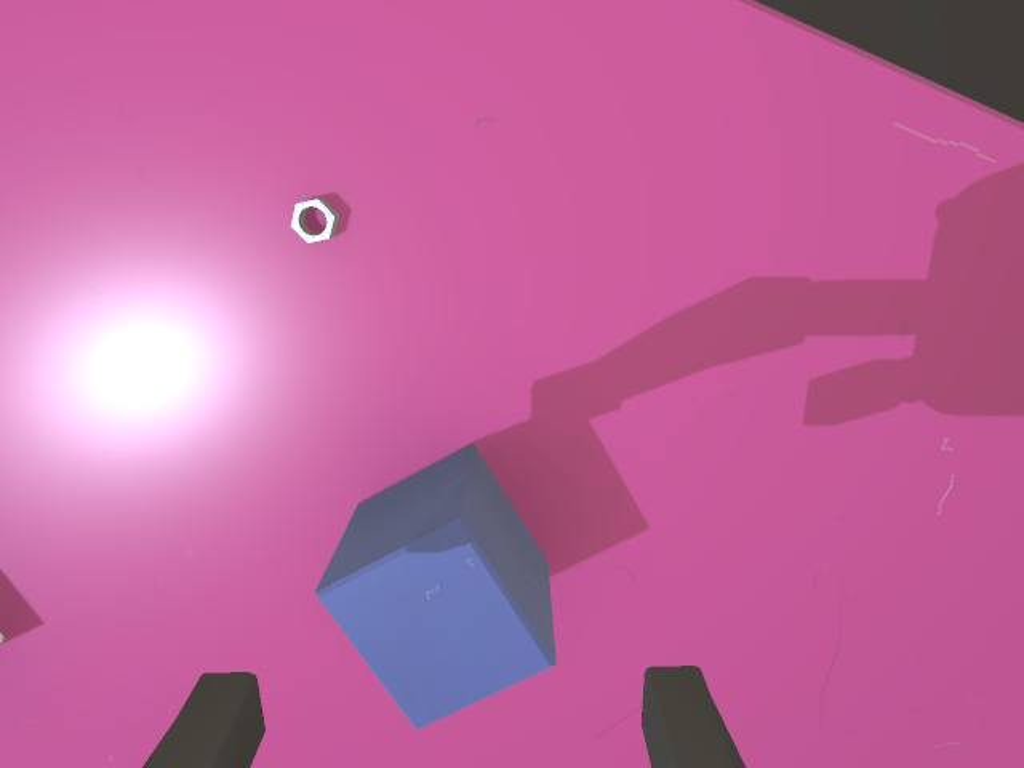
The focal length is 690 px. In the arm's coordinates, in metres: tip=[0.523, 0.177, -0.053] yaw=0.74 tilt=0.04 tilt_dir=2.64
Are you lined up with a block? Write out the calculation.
Block: pixel (442, 589)
Going straight down, the gripper lands at: (469, 566)
Gap right in the image ≈ -0.006 m
Gap up in the image ≈ -0.005 m
Image right, in the arm's axes = (cos(yaw), sin(yaw)) = (cos(0.74), sin(0.74)) = (0.738, 0.674)
Image up, in the arm's axes = (-sin(yaw), cos(yaw)) = (-0.674, 0.738)
Move = gap right × image right + gap up × image up = -0.006 × (0.738, 0.674) + (-0.005) × (-0.674, 0.738) = (-0.001, -0.008) m
Target = tip + move = (0.523, 0.177) + (-0.001, -0.008) = (0.522, 0.169) m
Length of the move = √((-0.001)² + (-0.008)²) = 0.008 m
Lined up (within 0.02 m)? 0.008 < 0.02, so yes
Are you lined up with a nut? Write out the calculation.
Nut: pixel (301, 224)
Going straight down, the gripper lands at: (469, 566)
Gap right in the image ≈ -0.042 m
Gap up in the image ≈ 0.070 m
Image right, in the arm's axes = (cos(yaw), sin(yaw)) = (cos(0.74), sin(0.74)) = (0.738, 0.674)
Image up, in the arm's axes = (-sin(yaw), cos(yaw)) = (-0.674, 0.738)
Move = gap right × image right + gap up × image up = -0.042 × (0.738, 0.674) + 0.070 × (-0.674, 0.738) = (-0.078, 0.023) m
Target = tip + move = (0.523, 0.177) + (-0.078, 0.023) = (0.445, 0.200) m
Length of the move = √((-0.078)² + 0.023²) = 0.081 m
Lined up (within 0.02 m)? 0.081 ≥ 0.02, so no
